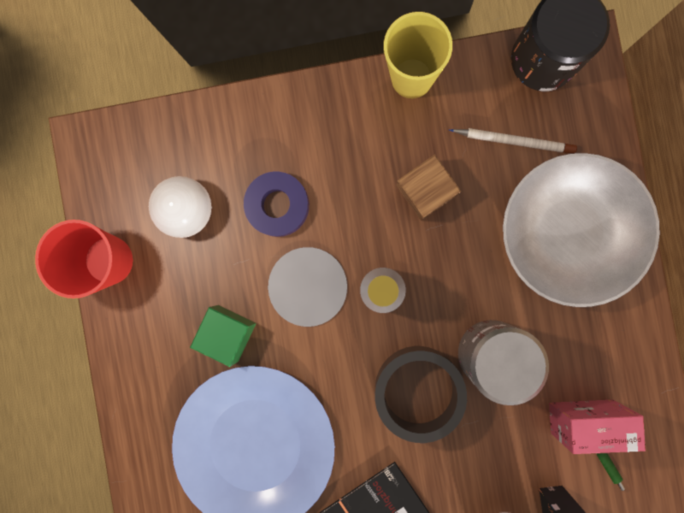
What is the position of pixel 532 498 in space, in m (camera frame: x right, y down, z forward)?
(0.209, 0.267, 0.753)

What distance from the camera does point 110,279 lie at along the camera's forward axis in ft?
2.325

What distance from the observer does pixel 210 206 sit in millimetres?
745

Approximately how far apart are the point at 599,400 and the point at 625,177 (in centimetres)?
24.3

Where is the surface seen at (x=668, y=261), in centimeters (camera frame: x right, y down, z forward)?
(46.5, 0.7, 97.5)

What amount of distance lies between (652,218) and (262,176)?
0.419m

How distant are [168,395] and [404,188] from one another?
35.3cm

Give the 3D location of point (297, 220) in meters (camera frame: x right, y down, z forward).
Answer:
(-0.049, -0.040, 0.754)

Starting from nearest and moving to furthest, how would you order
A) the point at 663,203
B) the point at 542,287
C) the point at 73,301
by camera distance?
the point at 542,287 → the point at 663,203 → the point at 73,301

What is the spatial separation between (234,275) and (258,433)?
17.8 cm

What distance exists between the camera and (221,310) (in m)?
0.745

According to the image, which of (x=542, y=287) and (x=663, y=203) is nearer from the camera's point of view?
(x=542, y=287)

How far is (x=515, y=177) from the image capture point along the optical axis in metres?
0.762

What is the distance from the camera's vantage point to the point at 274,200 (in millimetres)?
775

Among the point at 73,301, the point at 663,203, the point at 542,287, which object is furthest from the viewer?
the point at 73,301

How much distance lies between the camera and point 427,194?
0.718 m

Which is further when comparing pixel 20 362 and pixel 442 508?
pixel 20 362

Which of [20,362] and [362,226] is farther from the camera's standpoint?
[20,362]

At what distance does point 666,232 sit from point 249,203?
0.597 metres

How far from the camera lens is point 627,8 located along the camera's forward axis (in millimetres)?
1594

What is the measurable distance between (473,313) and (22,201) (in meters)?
1.300

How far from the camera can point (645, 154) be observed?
985 mm

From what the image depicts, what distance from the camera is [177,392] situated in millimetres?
776
